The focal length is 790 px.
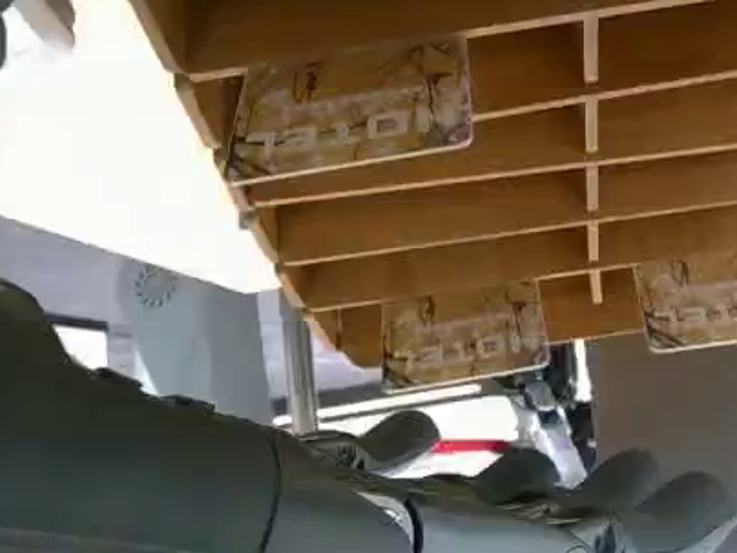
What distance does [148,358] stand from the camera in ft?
5.213

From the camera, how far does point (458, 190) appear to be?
257 millimetres

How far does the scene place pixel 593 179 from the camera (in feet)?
0.792

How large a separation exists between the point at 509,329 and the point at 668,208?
6.5 cm

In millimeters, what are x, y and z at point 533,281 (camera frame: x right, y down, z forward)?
(56, 2, 263)

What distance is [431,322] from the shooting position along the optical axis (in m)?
0.263

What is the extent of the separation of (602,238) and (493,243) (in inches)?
1.50

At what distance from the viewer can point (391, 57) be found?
209mm

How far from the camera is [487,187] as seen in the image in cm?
25.6

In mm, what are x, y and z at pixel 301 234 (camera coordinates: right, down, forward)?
(-20, -13, 259)

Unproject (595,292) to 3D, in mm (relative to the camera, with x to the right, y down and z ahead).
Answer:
(80, 6, 269)

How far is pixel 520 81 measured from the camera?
0.221 metres

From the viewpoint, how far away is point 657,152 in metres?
0.225

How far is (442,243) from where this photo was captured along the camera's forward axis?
0.273 m
